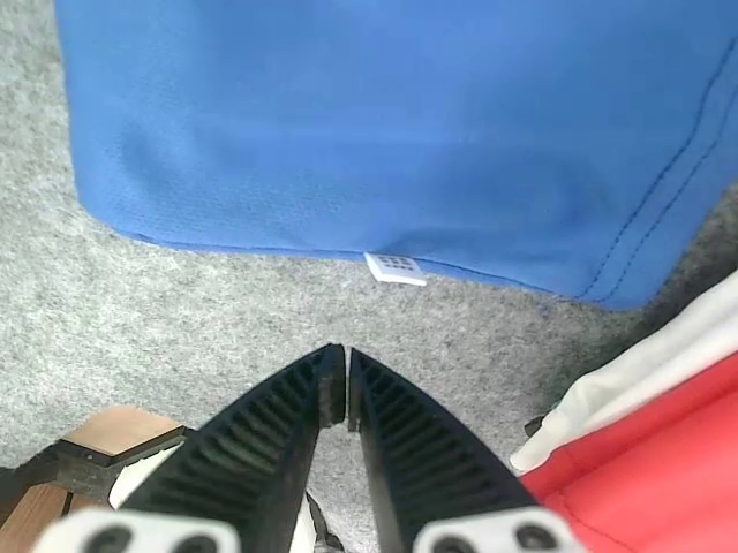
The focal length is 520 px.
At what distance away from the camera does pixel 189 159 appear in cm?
13.2

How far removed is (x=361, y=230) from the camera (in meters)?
0.14

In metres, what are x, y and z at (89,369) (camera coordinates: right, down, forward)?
(-0.128, 0.040, 0.229)

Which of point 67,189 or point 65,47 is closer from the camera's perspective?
point 65,47

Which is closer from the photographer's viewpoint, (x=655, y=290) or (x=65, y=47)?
(x=65, y=47)

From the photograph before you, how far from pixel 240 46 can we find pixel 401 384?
86 mm

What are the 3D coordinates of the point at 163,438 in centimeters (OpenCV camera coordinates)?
(-10.9, 8.1, 26.2)

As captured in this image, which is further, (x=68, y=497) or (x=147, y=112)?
(x=68, y=497)

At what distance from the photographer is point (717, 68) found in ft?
0.39

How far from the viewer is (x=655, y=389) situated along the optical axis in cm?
15.4

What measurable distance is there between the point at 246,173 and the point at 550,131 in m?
0.08

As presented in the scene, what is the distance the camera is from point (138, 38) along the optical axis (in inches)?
4.68

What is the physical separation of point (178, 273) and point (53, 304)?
0.197 feet

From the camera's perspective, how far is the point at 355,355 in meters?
0.13

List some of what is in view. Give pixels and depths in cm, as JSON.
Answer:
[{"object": "red shirt", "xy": [657, 484], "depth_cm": 14.1}, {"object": "wooden block", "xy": [104, 444], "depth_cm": 27.2}, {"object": "blue shirt", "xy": [382, 127], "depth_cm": 13.0}]

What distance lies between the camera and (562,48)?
120mm

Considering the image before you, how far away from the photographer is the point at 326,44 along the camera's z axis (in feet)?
0.40

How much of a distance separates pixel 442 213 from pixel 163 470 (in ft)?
0.30
